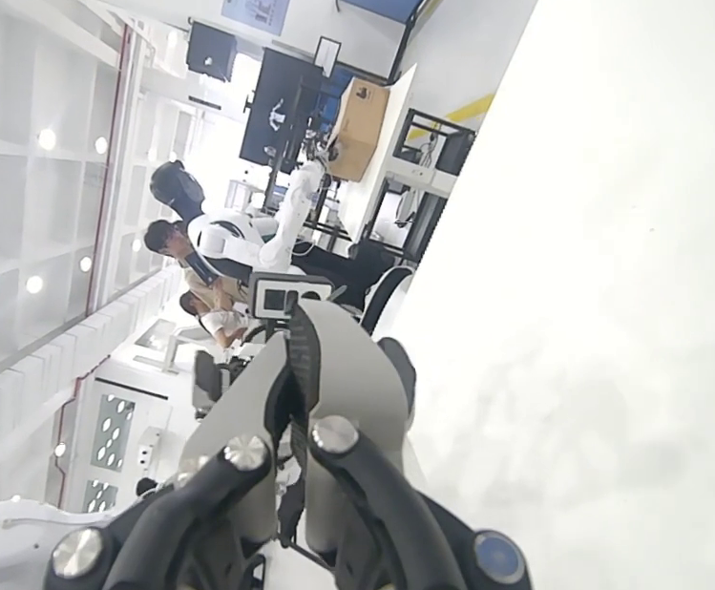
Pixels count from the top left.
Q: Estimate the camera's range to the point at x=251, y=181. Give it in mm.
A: 5502 mm.
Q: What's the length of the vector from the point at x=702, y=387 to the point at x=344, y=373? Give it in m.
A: 0.207 m.
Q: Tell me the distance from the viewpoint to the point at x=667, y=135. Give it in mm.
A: 312 mm.
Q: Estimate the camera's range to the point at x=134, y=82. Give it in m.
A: 4.952 m.
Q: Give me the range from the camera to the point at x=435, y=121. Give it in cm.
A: 241.4 cm.
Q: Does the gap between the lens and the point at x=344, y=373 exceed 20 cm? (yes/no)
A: No.
